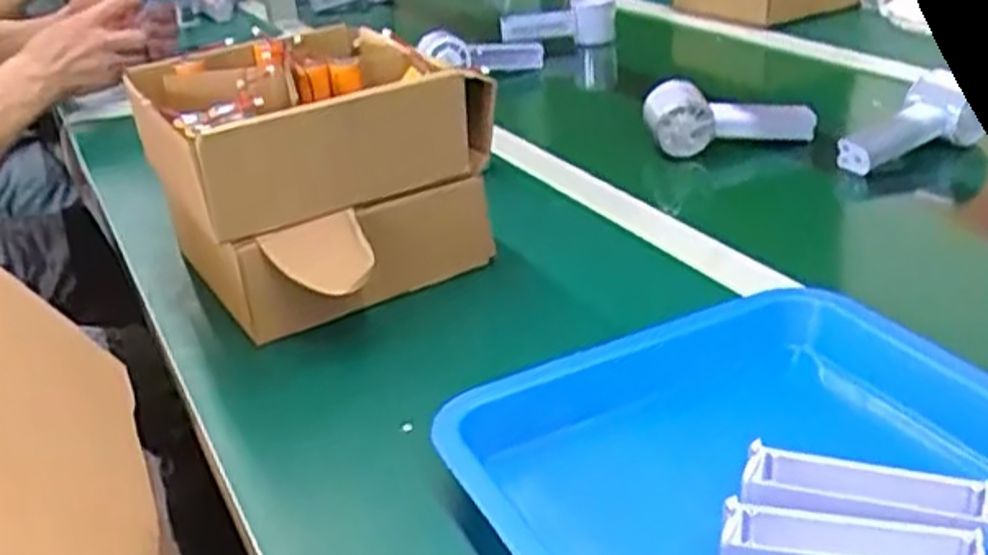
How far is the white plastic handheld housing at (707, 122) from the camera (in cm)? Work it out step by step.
Endpoints: (643, 103), (812, 139)
Real size ≈ 16.4 cm
Size in pixels = √((812 − 643)² + (139 − 103)²) = 173 px
Focal length ≈ 960 px
Depth = focal length × real size / size in pixels = 960 × 16.4 / 173 = 91.0 cm
